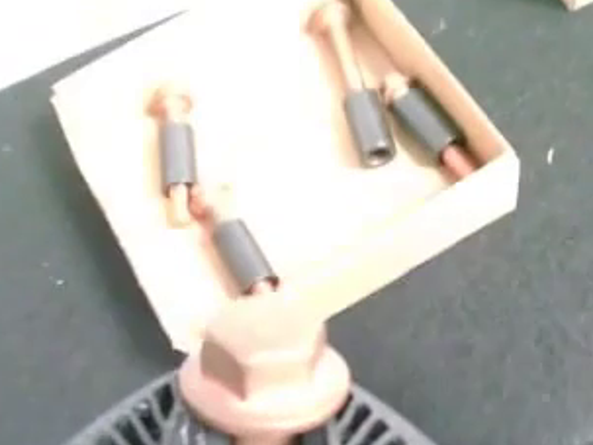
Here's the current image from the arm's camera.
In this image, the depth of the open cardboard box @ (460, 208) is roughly 13.9 in.
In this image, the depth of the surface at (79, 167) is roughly 16.7 in.
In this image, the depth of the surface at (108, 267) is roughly 15.7 in.
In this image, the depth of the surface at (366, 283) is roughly 14.2 in.
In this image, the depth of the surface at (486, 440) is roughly 13.3 in.
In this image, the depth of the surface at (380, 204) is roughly 15.2 in.
